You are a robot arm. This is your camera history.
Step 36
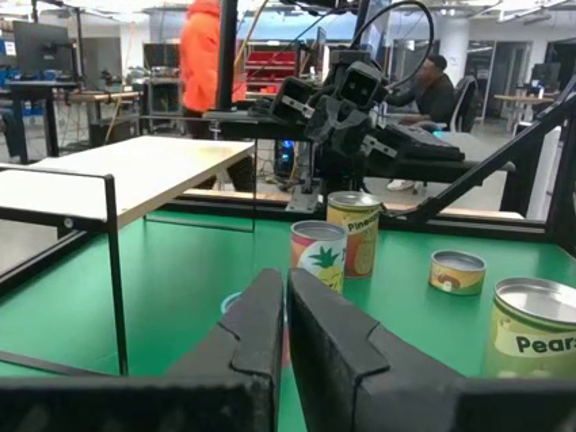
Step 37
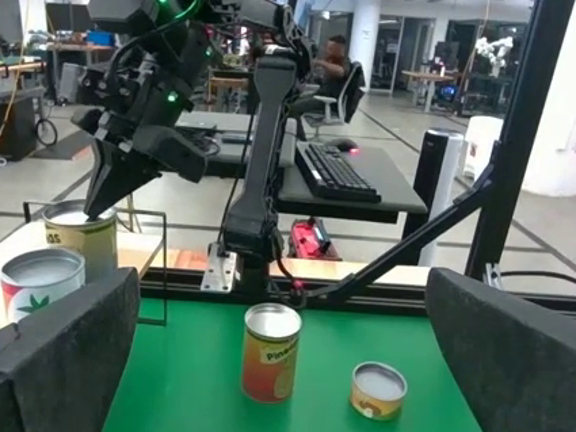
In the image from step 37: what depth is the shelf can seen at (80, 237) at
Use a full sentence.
From where the picture was taken, the shelf can seen at (80, 237) is about 37.9 cm away.
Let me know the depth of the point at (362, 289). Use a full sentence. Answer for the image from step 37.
The point at (362, 289) lies at roughly 72.0 cm from the camera.
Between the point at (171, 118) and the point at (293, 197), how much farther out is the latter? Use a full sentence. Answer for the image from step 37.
Behind the point at (171, 118), at a greater camera distance, sits the point at (293, 197), by 62.9 cm.
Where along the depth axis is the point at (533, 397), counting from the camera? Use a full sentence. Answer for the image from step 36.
Looking through the camera, the point at (533, 397) is about 3.7 cm away.
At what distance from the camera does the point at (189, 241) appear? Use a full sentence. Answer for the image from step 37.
In camera coordinates, the point at (189, 241) has a depth of 262.5 cm.
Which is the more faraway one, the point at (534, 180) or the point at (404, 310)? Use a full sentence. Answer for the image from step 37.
Of the point at (534, 180) and the point at (404, 310), the one farther from the camera is the point at (534, 180).
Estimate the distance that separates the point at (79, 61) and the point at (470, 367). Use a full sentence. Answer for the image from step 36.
A string stretched from the point at (79, 61) to the point at (470, 367) would measure 439.2 cm.
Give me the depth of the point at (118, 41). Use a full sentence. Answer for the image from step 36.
In camera coordinates, the point at (118, 41) has a depth of 425.7 cm.
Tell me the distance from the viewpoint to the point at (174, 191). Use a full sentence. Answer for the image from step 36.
The point at (174, 191) has a depth from the camera of 41.1 cm.
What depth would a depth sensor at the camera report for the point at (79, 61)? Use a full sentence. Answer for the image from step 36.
Looking through the camera, the point at (79, 61) is about 391.7 cm away.
